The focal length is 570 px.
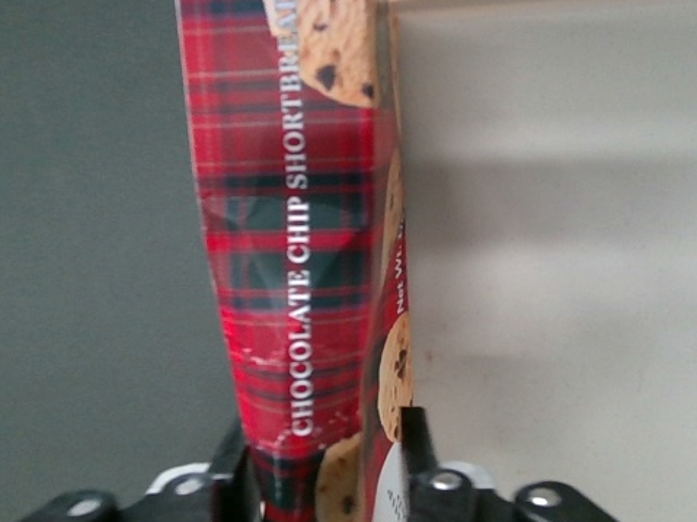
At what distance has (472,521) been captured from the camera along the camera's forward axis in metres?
0.103

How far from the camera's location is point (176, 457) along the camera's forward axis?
0.757ft

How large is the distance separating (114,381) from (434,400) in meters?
0.126

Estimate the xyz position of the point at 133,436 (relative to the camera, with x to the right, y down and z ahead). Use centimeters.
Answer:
(-8.6, 7.1, 23.1)

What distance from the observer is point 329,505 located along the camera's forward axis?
0.130 m

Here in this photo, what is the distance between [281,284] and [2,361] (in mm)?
170

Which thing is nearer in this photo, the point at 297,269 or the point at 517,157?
the point at 297,269

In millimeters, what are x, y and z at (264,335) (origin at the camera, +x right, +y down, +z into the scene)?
(-18, 16, 121)

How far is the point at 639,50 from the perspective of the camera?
0.178 metres

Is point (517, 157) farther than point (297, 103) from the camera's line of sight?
Yes

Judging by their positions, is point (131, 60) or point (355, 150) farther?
point (131, 60)

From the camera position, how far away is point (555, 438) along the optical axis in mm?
211

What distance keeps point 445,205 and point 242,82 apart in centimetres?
10.3

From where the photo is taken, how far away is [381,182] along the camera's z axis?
129 mm

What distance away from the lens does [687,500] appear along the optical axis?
8.31 inches

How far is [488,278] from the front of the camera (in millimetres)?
201

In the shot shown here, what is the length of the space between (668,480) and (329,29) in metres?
0.206

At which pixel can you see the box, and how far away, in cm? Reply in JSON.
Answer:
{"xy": [299, 269], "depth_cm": 11.8}
